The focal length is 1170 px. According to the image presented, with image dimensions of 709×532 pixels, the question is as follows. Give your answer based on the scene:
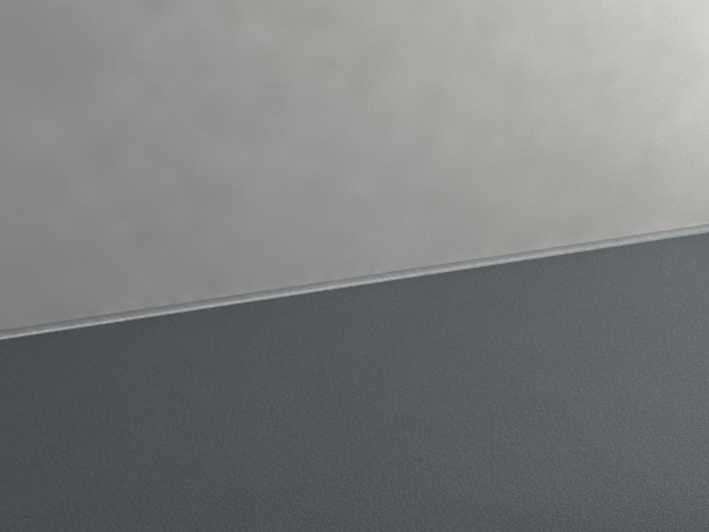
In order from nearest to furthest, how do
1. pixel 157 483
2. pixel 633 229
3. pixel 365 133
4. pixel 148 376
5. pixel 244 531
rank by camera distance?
pixel 244 531, pixel 157 483, pixel 148 376, pixel 365 133, pixel 633 229

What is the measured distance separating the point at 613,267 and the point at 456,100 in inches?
42.6

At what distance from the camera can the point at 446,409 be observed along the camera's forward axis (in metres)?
4.43

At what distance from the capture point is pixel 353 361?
15.7ft

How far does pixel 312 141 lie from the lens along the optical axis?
507 cm

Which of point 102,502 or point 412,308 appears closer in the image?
point 102,502

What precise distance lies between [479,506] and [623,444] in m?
0.63

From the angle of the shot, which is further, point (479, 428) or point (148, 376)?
point (148, 376)

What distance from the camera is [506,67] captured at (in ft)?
16.7

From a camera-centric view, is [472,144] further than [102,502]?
Yes

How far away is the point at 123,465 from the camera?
4255 millimetres

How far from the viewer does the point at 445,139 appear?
17.0 ft

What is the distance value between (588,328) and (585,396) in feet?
1.74

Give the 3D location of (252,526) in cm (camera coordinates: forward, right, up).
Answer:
(390, -34, -86)

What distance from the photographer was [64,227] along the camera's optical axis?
501 cm

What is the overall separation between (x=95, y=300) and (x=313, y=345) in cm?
101

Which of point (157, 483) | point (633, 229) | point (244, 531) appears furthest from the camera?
point (633, 229)

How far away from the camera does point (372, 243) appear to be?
17.5 ft

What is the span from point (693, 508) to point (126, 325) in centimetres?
259

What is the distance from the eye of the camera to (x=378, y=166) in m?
5.18

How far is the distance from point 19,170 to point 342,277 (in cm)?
148

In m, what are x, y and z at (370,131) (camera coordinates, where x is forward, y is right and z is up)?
(5.10, 0.07, 0.58)

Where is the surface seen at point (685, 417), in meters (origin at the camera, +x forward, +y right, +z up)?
(4.28, 1.23, -0.56)
